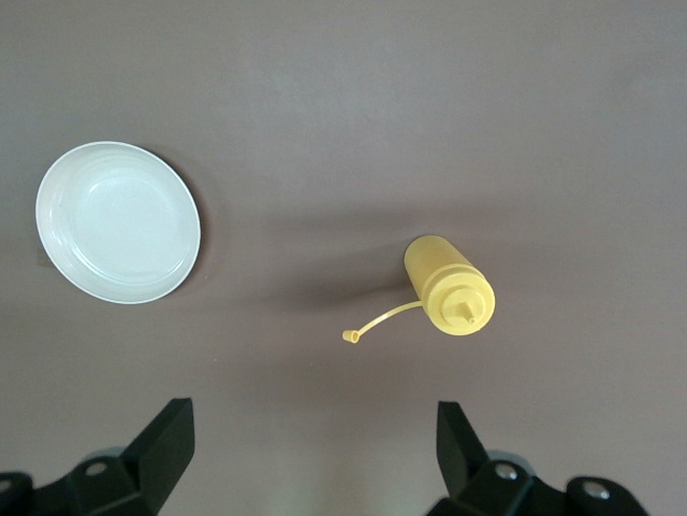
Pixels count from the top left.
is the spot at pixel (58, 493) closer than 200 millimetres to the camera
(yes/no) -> Yes.
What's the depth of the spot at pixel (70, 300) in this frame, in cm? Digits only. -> 54.9
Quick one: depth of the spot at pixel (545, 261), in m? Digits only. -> 0.530
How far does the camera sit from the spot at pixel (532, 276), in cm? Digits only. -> 53.5
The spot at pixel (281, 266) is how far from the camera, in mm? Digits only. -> 534
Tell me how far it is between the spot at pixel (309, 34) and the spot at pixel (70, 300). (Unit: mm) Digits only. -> 457
